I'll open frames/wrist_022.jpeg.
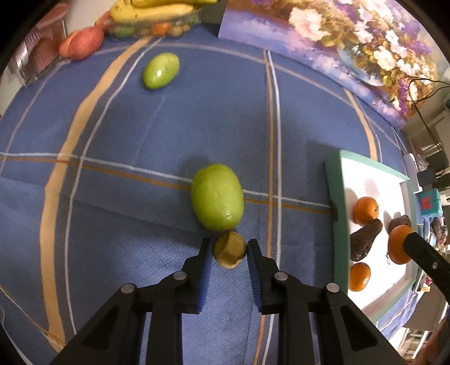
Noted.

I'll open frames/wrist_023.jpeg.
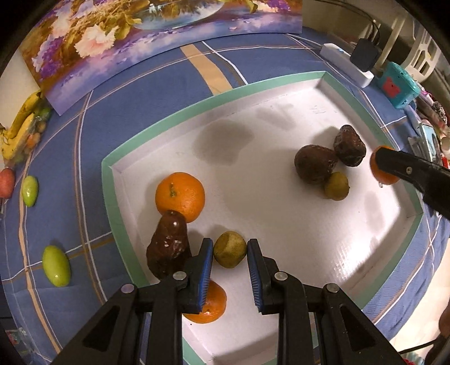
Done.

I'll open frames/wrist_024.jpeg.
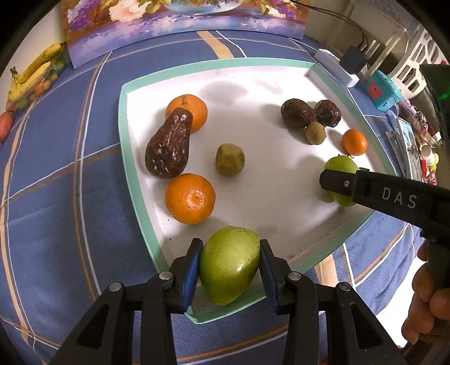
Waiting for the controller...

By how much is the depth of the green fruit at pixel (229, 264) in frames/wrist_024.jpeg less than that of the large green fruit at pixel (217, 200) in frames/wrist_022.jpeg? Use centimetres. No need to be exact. 2
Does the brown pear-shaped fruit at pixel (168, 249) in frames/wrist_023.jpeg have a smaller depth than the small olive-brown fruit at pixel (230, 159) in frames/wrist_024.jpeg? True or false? true
